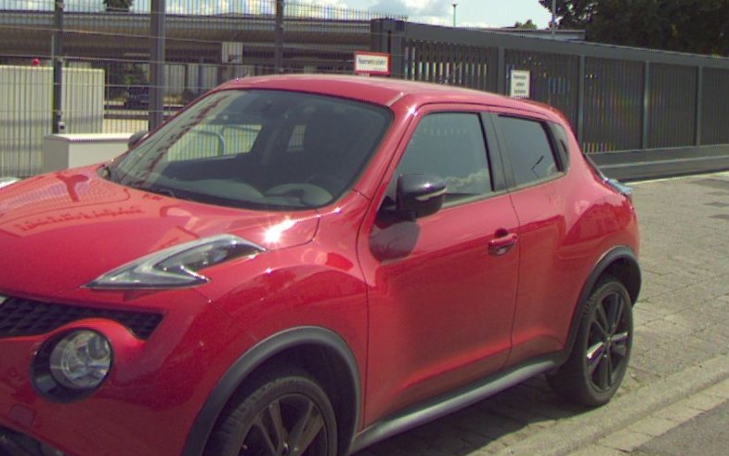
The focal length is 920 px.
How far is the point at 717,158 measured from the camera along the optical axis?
18.5m

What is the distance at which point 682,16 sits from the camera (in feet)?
141

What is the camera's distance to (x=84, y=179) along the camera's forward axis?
12.3 ft

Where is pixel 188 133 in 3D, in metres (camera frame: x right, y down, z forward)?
(-0.83, -0.42, 4.26)

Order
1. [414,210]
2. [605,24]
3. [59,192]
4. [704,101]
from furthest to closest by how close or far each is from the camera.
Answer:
[605,24] > [704,101] > [414,210] > [59,192]

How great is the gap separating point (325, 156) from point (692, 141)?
14.2 metres

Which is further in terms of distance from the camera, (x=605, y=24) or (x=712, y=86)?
(x=605, y=24)

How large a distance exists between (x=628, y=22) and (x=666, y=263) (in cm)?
3564

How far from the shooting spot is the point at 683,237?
10289mm

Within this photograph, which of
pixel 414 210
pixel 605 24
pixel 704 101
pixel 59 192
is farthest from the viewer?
pixel 605 24

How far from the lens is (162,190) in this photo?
3525 millimetres

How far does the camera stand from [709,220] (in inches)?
455

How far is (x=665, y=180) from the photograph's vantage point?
16019 millimetres

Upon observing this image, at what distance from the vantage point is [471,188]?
4584 mm

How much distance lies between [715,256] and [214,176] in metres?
6.72

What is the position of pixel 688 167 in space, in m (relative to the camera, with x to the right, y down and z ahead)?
(5.79, -1.16, 18.78)

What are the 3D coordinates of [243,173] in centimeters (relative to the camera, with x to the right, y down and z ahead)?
(-50, -21, 379)

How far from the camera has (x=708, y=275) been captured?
8.56 meters

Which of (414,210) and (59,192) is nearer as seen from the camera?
(59,192)

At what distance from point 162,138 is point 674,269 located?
5563 millimetres

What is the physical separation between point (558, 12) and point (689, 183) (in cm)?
2592

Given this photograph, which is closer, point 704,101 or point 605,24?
point 704,101

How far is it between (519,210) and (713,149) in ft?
50.1
